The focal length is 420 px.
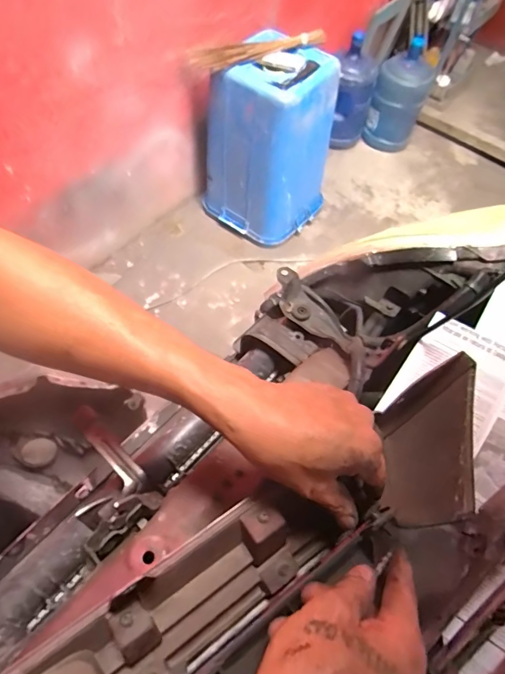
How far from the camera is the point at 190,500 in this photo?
38.9 centimetres

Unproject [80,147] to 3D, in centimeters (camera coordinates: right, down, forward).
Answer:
(-54.4, -59.9, 133.6)

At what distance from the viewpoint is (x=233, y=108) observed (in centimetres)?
143.0

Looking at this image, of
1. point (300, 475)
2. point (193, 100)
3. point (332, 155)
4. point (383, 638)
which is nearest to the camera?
point (383, 638)

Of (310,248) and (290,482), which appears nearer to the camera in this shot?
(290,482)

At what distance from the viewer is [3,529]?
2.044 feet

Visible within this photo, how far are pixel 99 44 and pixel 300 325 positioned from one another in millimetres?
1105

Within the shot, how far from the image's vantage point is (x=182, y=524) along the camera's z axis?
37.7cm

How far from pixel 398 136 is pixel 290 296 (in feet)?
5.983

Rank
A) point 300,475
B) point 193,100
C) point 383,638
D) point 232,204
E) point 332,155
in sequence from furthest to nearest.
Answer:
point 332,155
point 232,204
point 193,100
point 300,475
point 383,638

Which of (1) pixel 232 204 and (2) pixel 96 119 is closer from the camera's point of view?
(2) pixel 96 119

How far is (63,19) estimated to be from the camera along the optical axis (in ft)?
3.514

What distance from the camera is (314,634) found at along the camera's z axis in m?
0.234

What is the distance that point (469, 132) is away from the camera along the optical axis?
6.877 feet

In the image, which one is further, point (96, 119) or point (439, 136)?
point (439, 136)

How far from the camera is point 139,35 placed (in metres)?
1.241

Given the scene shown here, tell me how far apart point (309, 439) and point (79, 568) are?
31.5 centimetres

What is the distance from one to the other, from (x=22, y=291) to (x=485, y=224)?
593 mm

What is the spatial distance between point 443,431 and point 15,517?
0.637 metres

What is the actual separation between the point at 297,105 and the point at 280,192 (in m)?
0.319

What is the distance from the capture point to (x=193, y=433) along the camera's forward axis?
1.621ft

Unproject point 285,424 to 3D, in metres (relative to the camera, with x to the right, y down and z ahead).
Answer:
(0.023, 0.060, 0.290)

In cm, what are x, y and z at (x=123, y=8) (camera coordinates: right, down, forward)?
(-35.2, -89.9, 115.5)
